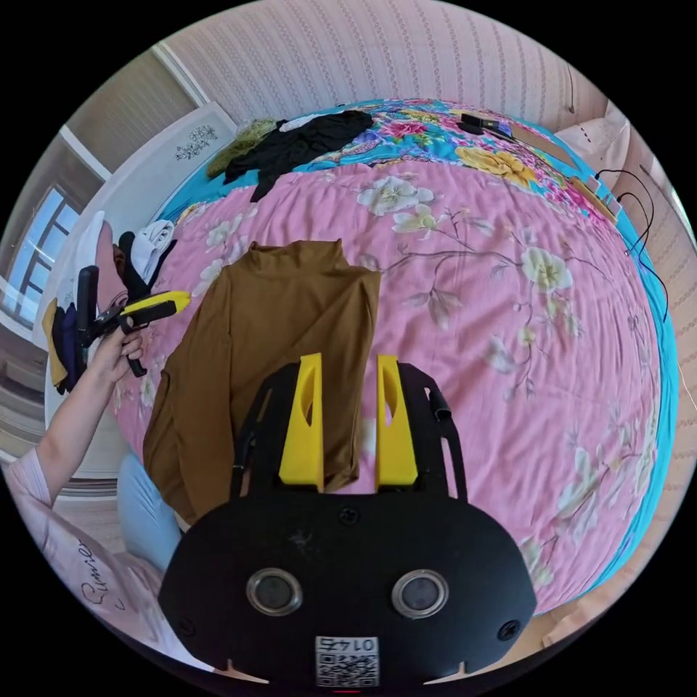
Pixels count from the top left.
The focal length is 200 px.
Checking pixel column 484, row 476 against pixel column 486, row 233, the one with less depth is pixel column 484, row 476.
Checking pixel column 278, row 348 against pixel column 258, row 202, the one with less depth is pixel column 278, row 348.
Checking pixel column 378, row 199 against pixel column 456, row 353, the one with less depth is pixel column 456, row 353.
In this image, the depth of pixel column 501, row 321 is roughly 20.0 cm.
